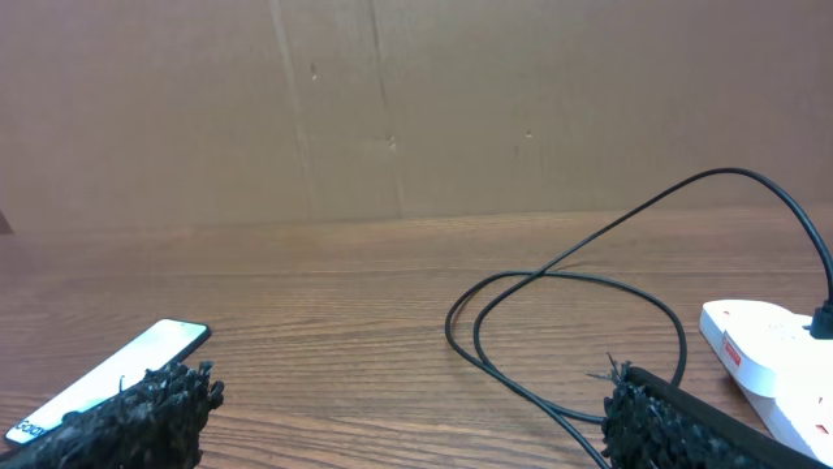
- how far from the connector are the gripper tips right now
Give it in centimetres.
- That's about 32 cm.
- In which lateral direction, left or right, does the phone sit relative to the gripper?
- Left for the phone.
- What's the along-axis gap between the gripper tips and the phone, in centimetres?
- Approximately 27 cm.
